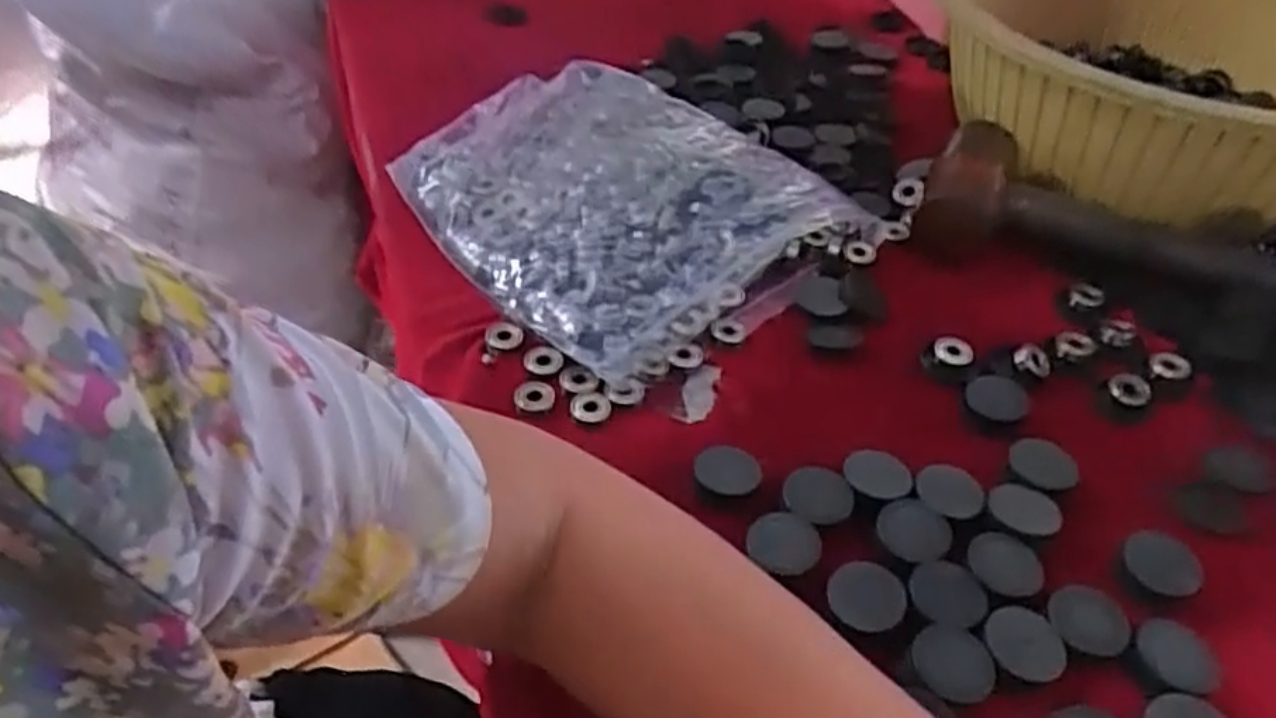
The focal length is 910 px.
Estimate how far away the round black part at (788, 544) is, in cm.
41.6
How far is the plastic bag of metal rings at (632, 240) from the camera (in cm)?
61.8
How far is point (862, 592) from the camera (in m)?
0.390
